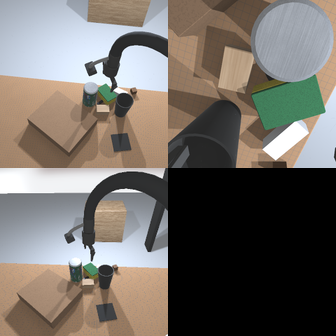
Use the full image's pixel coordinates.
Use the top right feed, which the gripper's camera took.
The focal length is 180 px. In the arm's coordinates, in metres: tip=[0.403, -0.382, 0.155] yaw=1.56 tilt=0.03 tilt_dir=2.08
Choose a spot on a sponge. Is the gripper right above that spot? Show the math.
Sponge: pixel (287, 101)
Spot straight below the gripper: (267, 76)
Error right in the image ≈ 0.029 m
Error up in the image ≈ -0.024 m
Image right, in the arm's axes = (cos(yaw), sin(yaw)) = (cos(1.56), sin(1.56)) = (0.011, 1.000)
Image up, in the arm's axes = (-sin(yaw), cos(yaw)) = (-1.000, 0.011)
Move = error right * image right + error up * image up = 0.029 * (0.011, 1.000) + (-0.024) * (-1.000, 0.011) = (0.024, 0.029) m
Target = tip + move = (0.403, -0.382) + (0.024, 0.029) = (0.427, -0.353) m
Distance to move = sqrt(0.024^2 + 0.029^2) = 0.038 m
Lined up (within 0.02 m)? 0.038 >= 0.02, so no
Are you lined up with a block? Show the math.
Block: pixel (235, 68)
Spot straight below the gripper: (267, 76)
Error right in the image ≈ -0.041 m
Error up in the image ≈ 0.020 m
Image right, in the arm's axes = (cos(yaw), sin(yaw)) = (cos(1.56), sin(1.56)) = (0.011, 1.000)
Image up, in the arm's axes = (-sin(yaw), cos(yaw)) = (-1.000, 0.011)
Move = error right * image right + error up * image up = -0.041 * (0.011, 1.000) + 0.020 * (-1.000, 0.011) = (-0.020, -0.041) m
Target = tip + move = (0.403, -0.382) + (-0.020, -0.041) = (0.383, -0.423) m
Distance to move = sqrt((-0.020)^2 + (-0.041)^2) = 0.046 m
Lined up (within 0.02 m)? 0.046 >= 0.02, so no
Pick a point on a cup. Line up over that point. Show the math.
Cup: pixel (215, 129)
Spot straight below the gripper: (267, 76)
Error right in the image ≈ -0.054 m
Error up in the image ≈ -0.031 m
Image right, in the arm's axes = (cos(yaw), sin(yaw)) = (cos(1.56), sin(1.56)) = (0.011, 1.000)
Image up, in the arm's axes = (-sin(yaw), cos(yaw)) = (-1.000, 0.011)
Move = error right * image right + error up * image up = -0.054 * (0.011, 1.000) + (-0.031) * (-1.000, 0.011) = (0.030, -0.054) m
Target = tip + move = (0.403, -0.382) + (0.030, -0.054) = (0.433, -0.436) m
Distance to move = sqrt(0.030^2 + (-0.054)^2) = 0.062 m
Lined up already (within 0.02 m)? 0.062 >= 0.02, so no
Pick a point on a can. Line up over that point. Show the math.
Can: pixel (292, 40)
Spot straight below the gripper: (267, 76)
Error right in the image ≈ 0.023 m
Error up in the image ≈ 0.064 m
Image right, in the arm's axes = (cos(yaw), sin(yaw)) = (cos(1.56), sin(1.56)) = (0.011, 1.000)
Image up, in the arm's axes = (-sin(yaw), cos(yaw)) = (-1.000, 0.011)
Move = error right * image right + error up * image up = 0.023 * (0.011, 1.000) + 0.064 * (-1.000, 0.011) = (-0.064, 0.024) m
Target = tip + move = (0.403, -0.382) + (-0.064, 0.024) = (0.339, -0.358) m
Distance to move = sqrt((-0.064)^2 + 0.024^2) = 0.068 m
Lined up already (within 0.02 m)? 0.068 >= 0.02, so no
